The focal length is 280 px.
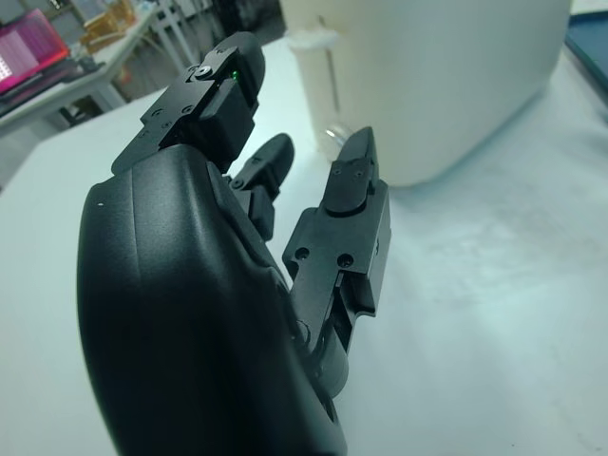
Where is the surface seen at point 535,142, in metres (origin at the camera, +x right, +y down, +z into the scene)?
(0.188, -0.062, 0.220)

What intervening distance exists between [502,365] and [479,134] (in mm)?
162

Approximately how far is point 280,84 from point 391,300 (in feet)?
1.155

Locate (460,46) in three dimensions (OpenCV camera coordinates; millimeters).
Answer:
(93, -99, 159)

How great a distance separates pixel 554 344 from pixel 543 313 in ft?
0.055

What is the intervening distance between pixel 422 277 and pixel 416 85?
0.386 feet

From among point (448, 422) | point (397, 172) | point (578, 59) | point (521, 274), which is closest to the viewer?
point (448, 422)

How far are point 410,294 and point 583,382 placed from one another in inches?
3.43

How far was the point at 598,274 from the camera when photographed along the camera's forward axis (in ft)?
0.505

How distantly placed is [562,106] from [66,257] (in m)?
0.518

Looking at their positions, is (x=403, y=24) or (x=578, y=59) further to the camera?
(x=578, y=59)

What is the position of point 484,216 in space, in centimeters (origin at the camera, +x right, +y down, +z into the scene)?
(13.1, -0.3, 19.6)

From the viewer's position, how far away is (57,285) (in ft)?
0.980

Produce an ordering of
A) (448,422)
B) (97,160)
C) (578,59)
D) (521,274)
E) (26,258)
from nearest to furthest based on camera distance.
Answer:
(448,422)
(521,274)
(578,59)
(26,258)
(97,160)

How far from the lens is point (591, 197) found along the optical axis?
0.181 meters

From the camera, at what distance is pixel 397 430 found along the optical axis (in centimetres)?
14.0

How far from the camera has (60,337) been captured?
0.252m

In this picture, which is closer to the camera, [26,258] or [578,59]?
[578,59]

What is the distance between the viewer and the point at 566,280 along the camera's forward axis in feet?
0.516

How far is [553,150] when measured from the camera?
8.28 inches

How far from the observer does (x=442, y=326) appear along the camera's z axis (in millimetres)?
163

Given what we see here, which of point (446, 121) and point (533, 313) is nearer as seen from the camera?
point (533, 313)

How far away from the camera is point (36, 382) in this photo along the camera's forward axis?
0.751 feet
